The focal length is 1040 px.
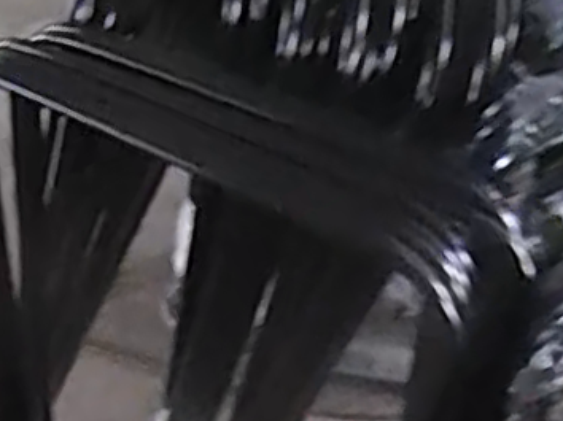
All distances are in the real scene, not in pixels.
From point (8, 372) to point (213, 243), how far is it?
0.201 m

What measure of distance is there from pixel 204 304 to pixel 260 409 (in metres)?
0.141

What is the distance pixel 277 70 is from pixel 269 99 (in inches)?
0.72

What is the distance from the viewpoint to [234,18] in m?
0.645

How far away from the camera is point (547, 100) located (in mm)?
575

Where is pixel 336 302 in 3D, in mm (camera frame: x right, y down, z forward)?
(39, 68, 785)

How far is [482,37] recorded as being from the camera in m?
0.620

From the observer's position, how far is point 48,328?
809 millimetres

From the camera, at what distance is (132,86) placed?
59.0 centimetres

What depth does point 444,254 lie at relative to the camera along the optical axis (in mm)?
553

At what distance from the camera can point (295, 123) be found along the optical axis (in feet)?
1.994

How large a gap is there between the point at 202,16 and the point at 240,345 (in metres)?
0.342

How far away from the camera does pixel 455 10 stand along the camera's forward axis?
0.634 m

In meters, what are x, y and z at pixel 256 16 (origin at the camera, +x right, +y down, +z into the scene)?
(-0.015, -0.120, 0.638)

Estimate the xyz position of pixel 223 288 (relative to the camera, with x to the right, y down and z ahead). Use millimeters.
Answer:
(-47, 62, 833)

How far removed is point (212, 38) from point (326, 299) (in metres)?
0.232

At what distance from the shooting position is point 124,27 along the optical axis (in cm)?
66.4
